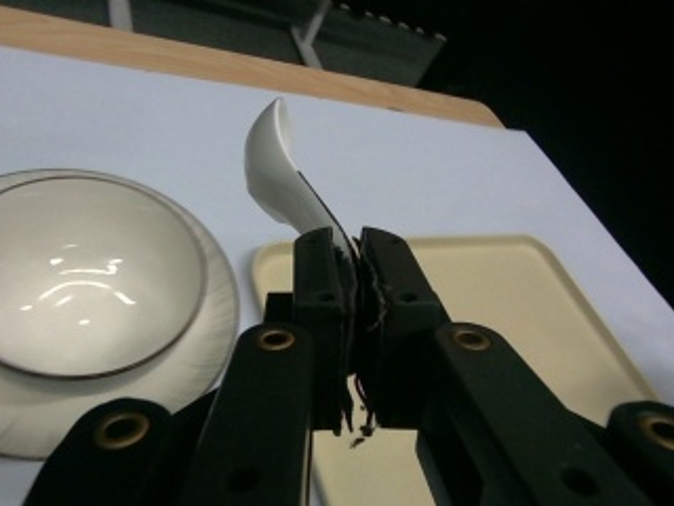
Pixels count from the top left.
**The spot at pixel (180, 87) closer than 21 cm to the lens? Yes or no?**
No

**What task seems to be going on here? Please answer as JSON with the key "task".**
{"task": "holding a white spoon in the gripper above a table, apparently to move or place it"}

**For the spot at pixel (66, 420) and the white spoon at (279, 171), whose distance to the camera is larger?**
The spot at pixel (66, 420)

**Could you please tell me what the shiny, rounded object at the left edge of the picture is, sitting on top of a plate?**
It is a pale bowl with a dark rim.

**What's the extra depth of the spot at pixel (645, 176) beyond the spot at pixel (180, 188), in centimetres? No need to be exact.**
67 cm

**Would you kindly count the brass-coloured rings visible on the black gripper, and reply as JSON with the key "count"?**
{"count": 4}

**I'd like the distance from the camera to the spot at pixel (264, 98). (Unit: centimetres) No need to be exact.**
49 cm

